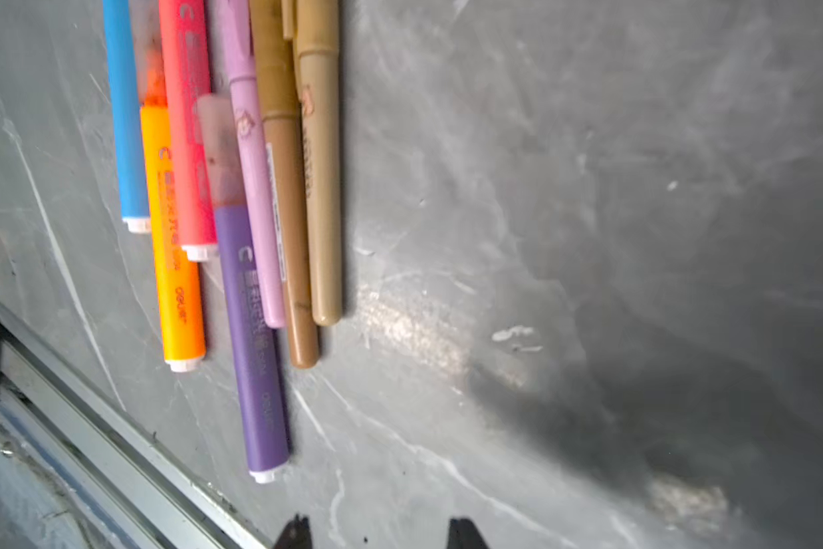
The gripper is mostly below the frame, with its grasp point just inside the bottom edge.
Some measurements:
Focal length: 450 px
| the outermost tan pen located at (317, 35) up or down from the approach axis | up |
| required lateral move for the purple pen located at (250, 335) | left |
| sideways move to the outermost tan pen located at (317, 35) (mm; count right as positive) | -14 |
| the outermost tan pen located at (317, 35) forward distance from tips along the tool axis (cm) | 8.9 |
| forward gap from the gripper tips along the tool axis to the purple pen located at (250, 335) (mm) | 77 |
